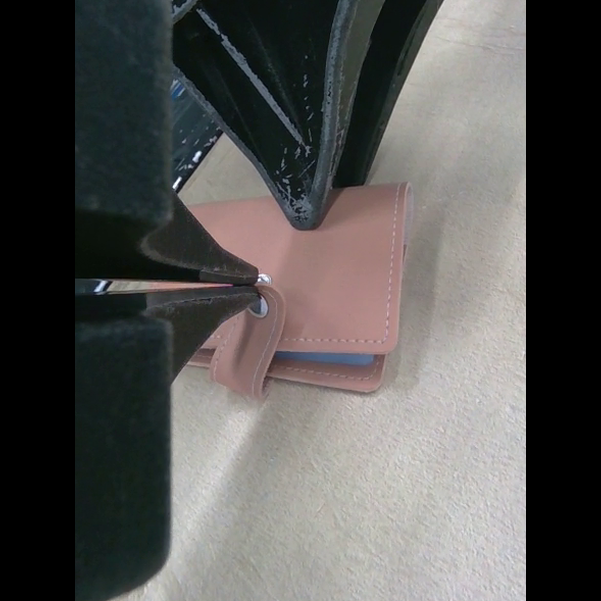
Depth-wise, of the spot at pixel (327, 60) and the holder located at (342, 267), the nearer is the spot at pixel (327, 60).
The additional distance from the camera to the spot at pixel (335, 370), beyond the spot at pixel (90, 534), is 12.1 centimeters.
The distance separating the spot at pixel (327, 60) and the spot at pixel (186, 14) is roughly 4.3 centimeters.
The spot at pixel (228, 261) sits 11.2 centimeters from the camera.
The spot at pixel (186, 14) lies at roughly 11.9 centimeters from the camera.
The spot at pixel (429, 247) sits 16.7 centimeters from the camera.
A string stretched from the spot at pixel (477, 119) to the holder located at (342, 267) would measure 9.6 centimeters.
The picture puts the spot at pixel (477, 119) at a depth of 18.8 centimeters.
